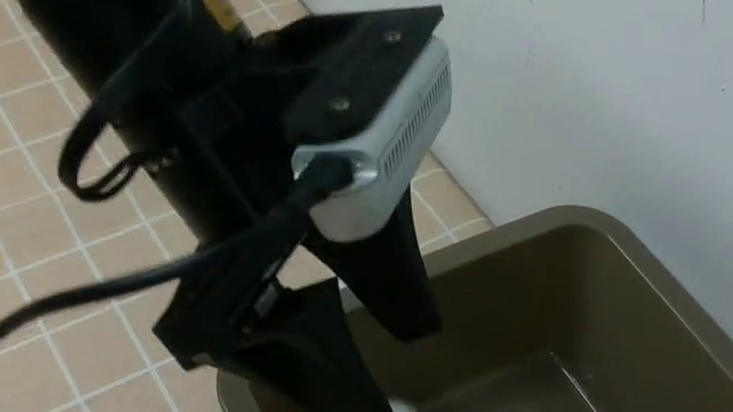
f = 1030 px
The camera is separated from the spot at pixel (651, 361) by 51.9cm.
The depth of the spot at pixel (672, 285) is 50.9cm.
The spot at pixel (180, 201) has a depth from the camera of 34.1cm.
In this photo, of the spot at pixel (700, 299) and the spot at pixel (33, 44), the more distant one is the spot at pixel (33, 44).
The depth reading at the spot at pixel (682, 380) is 50.1cm.
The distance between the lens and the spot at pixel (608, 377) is 54.9cm.
